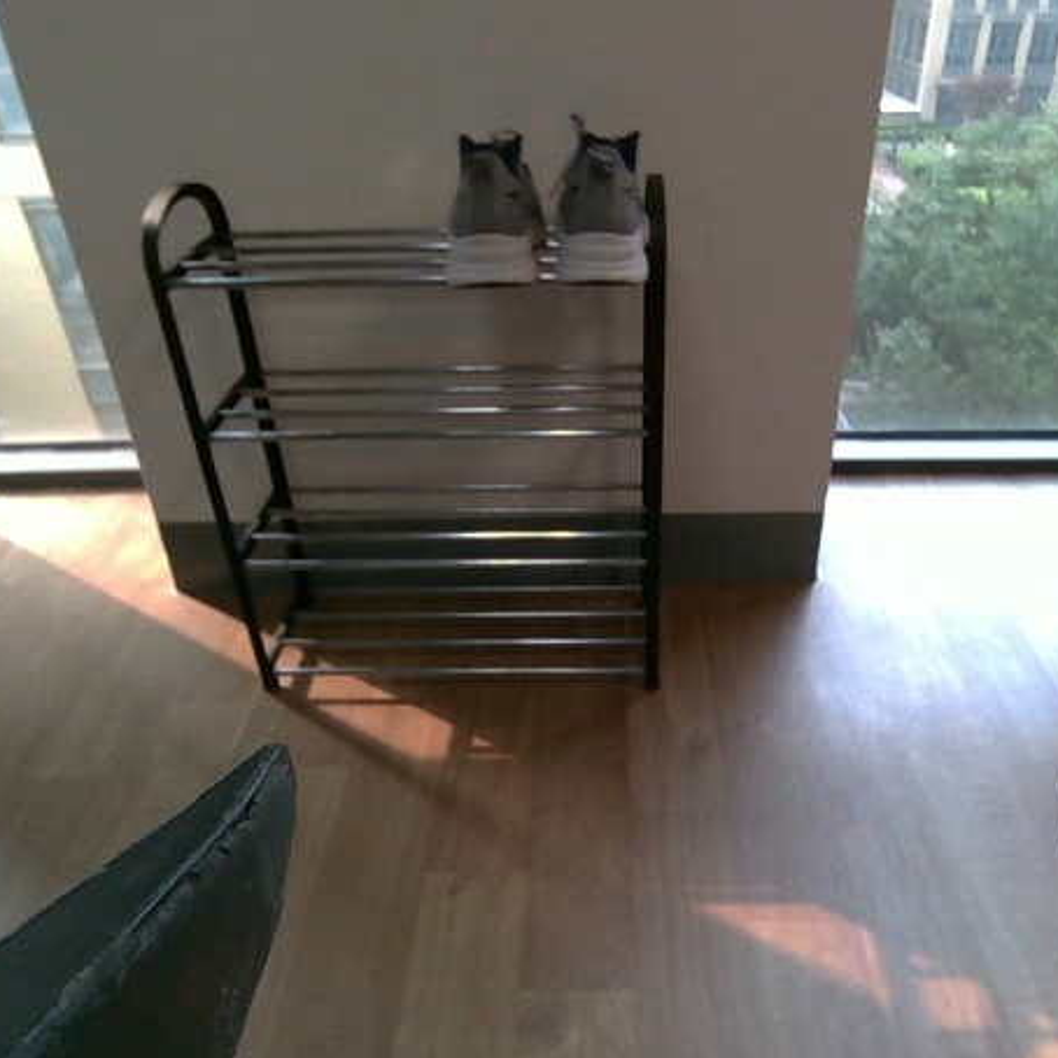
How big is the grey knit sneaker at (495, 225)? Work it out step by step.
True span ≈ 12.7 cm
Edge pixels: (495, 136), (495, 283)
Span in the image = 283 − 136 = 147 px
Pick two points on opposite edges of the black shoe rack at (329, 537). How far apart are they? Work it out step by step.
True span ≈ 53.0 cm
Edge pixels: (192, 436), (662, 431)
Span in the image = √((662 − 192)² + (436 − 431)²) = 470 px
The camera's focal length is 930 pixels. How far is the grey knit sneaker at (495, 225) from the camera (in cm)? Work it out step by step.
Depth = focal length × true span / span in the image = 930 × 12.7 / 147 = 80.3 cm
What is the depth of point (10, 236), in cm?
137.4
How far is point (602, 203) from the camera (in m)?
0.846
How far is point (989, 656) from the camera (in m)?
1.166
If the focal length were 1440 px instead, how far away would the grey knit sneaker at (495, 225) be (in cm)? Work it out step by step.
Depth = focal length × true span / span in the image = 1440 × 12.7 / 147 = 124.4 cm
